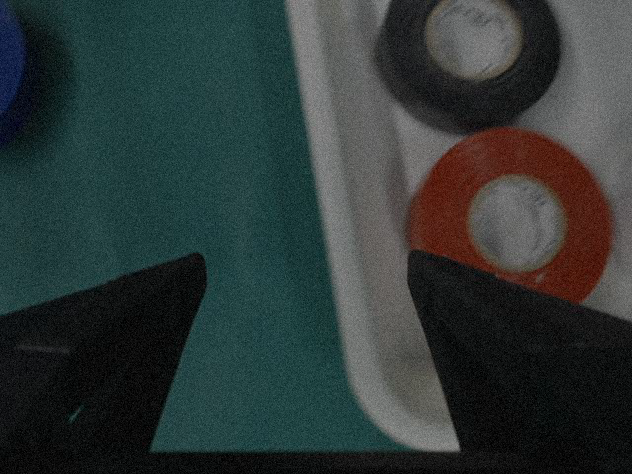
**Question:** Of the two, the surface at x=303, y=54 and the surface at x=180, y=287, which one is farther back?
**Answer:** the surface at x=303, y=54

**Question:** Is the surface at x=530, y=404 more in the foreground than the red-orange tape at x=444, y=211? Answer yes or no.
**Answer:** yes

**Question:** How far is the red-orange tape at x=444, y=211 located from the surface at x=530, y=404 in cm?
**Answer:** 15.7 centimeters

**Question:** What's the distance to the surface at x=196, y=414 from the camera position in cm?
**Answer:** 23.9 centimeters

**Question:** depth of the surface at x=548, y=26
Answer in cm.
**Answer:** 25.4 centimeters

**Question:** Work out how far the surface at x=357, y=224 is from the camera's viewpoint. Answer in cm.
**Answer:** 21.6 centimeters

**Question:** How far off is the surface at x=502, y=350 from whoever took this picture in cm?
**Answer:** 9.7 centimeters

